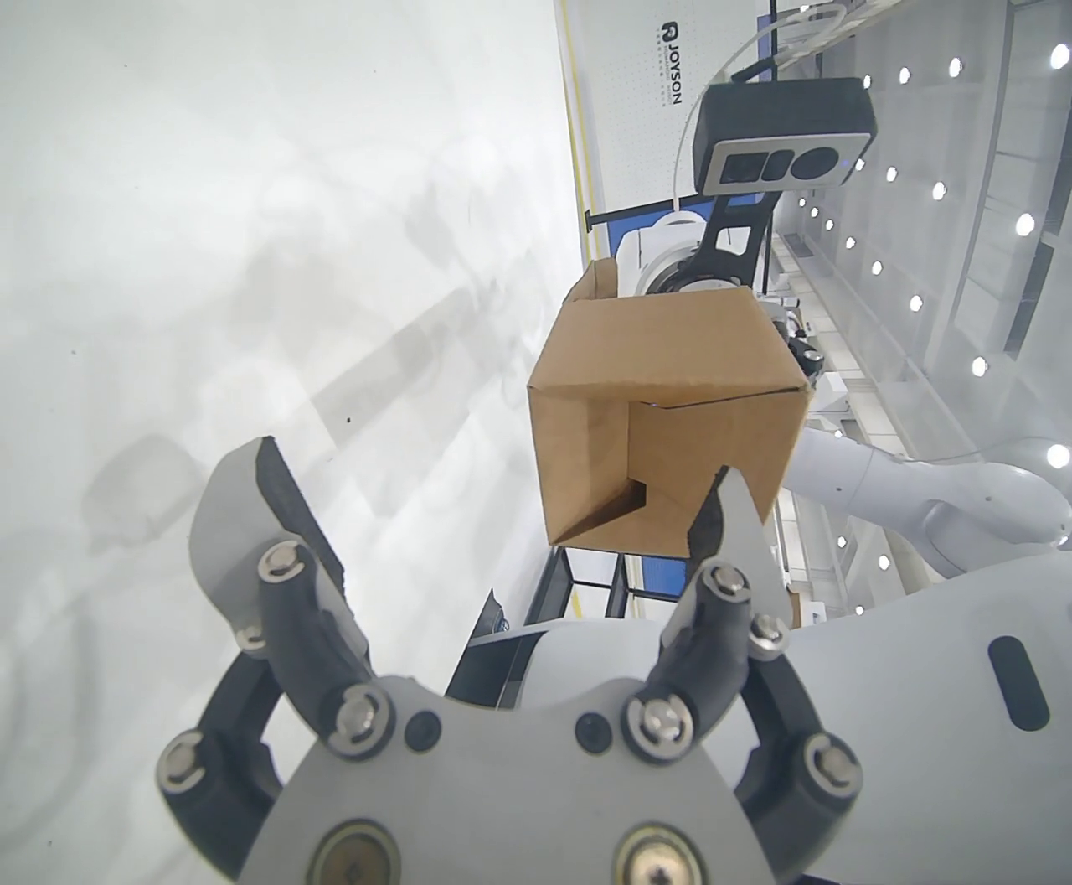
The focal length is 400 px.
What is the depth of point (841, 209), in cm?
554.2
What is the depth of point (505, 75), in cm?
35.3
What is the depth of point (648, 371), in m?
0.13
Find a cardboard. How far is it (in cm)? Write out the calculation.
Pixel: (653, 391)
Edge pixels: (528, 390), (793, 447)
Apparent size = √((793 − 528)² + (447 − 390)²) = 271 px
Actual size ≈ 8.4 cm
Distance from the camera = focal length × actual size / apparent size = 400 × 8.4 / 271 = 12.4 cm
